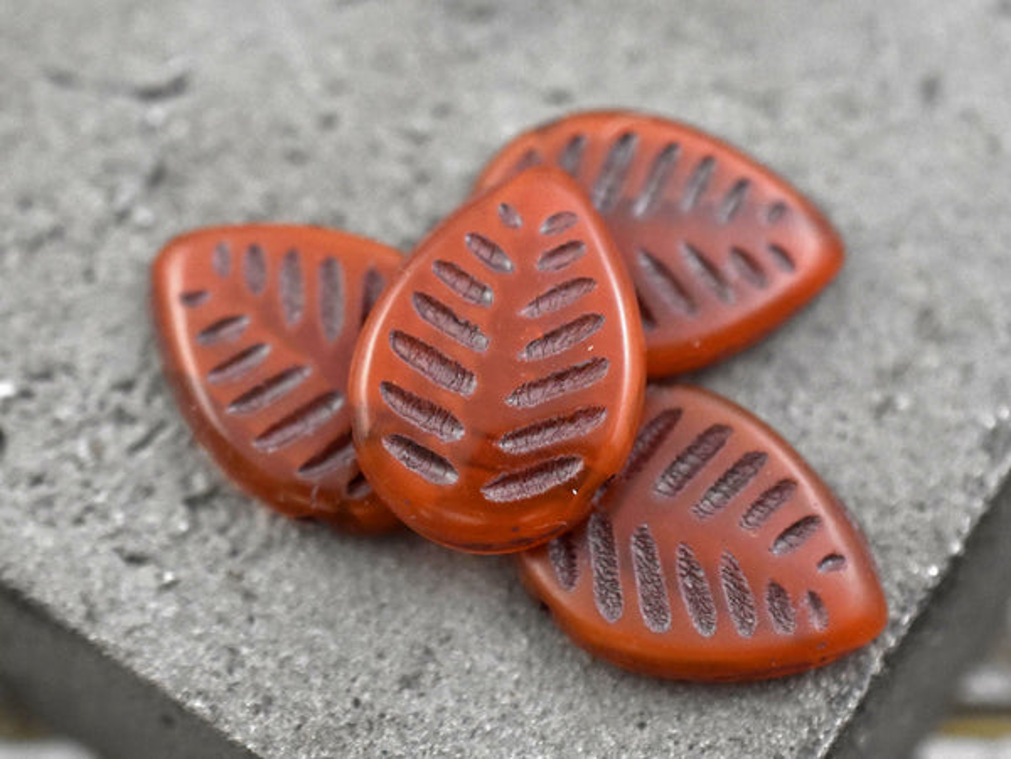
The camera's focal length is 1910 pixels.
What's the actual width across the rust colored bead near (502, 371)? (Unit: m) 0.012 meters
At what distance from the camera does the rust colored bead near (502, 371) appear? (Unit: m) 0.083 meters
